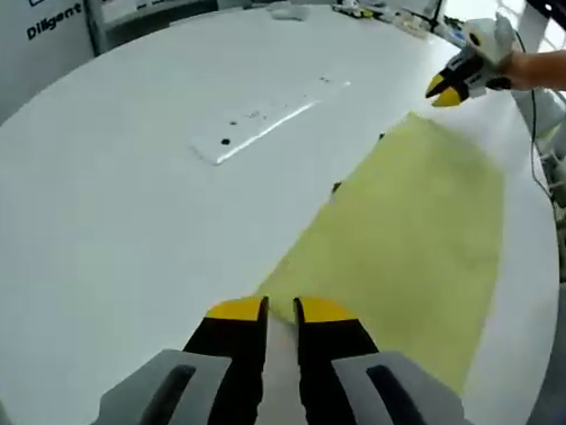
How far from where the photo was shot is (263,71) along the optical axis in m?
0.36

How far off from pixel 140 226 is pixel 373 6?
4.606 feet

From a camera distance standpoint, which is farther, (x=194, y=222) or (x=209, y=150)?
(x=209, y=150)

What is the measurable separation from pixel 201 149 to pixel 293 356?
0.728 ft

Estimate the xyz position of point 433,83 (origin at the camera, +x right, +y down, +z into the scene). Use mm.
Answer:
(240, -195, 281)

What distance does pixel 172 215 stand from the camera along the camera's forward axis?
203 millimetres

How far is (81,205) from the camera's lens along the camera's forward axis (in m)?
0.19

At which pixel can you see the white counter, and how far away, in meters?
(118, 214), 0.195 meters

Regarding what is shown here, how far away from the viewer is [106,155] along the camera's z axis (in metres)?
0.23

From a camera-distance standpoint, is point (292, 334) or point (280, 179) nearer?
point (292, 334)

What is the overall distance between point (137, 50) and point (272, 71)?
0.39 metres

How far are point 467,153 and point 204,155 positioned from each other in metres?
0.40

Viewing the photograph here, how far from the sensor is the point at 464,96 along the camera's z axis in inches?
9.91

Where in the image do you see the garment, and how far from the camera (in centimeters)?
(411,235), 21.3 centimeters

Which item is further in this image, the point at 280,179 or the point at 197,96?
the point at 197,96

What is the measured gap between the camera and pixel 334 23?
0.66 meters

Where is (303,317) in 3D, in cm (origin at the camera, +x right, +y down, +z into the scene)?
(0.8, 4.4, 9.3)

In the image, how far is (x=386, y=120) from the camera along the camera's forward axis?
1.049 ft

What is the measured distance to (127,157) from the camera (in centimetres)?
23.2
